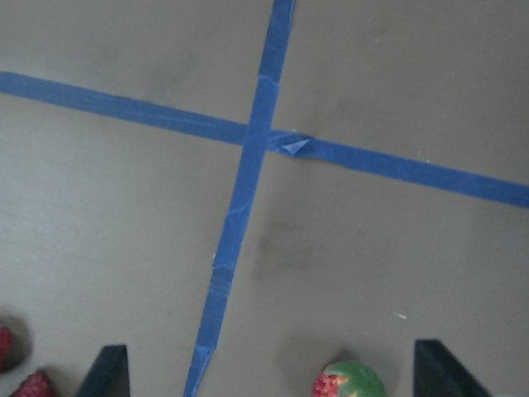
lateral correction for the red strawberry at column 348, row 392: right 3.6cm
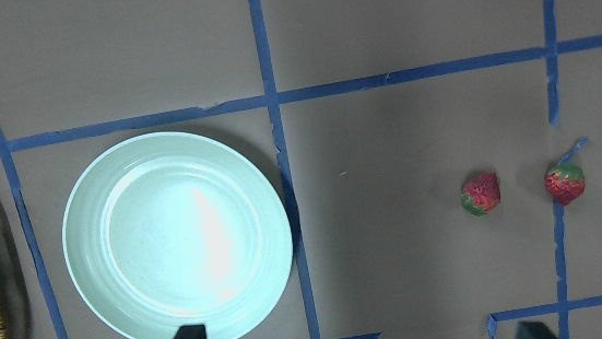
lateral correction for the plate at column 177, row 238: left 14.9cm
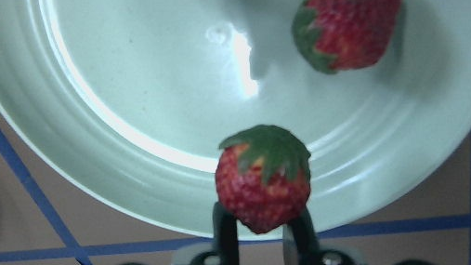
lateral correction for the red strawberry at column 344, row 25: right 2.5cm
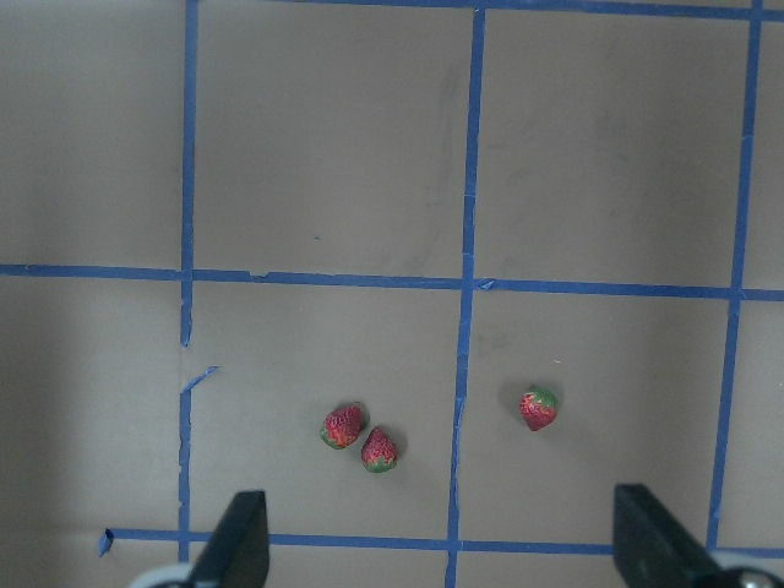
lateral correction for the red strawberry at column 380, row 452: left 2.7cm
